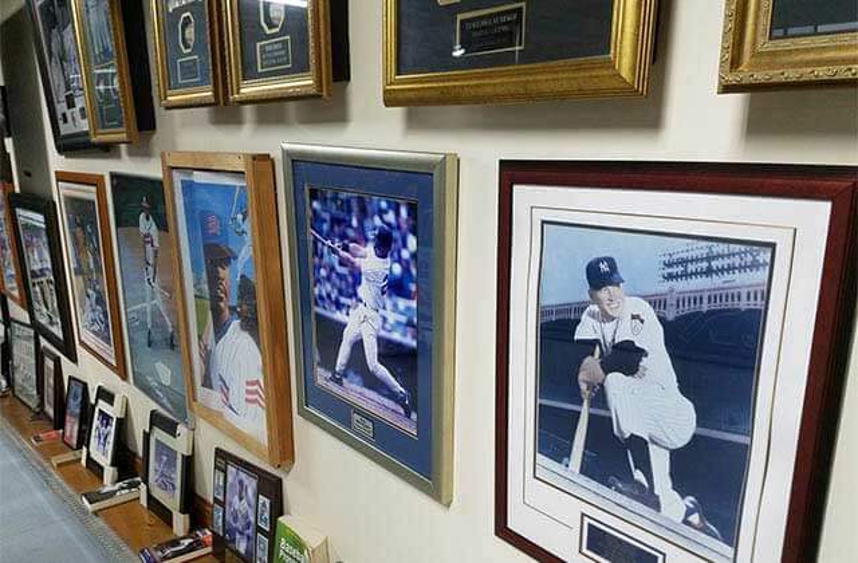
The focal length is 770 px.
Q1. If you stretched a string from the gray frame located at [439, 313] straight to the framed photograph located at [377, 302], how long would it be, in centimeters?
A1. 14.0cm

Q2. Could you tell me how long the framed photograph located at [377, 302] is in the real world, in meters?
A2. 0.528m

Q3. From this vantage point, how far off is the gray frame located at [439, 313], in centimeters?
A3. 112.7cm

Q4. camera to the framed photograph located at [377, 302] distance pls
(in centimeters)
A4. 122.7cm

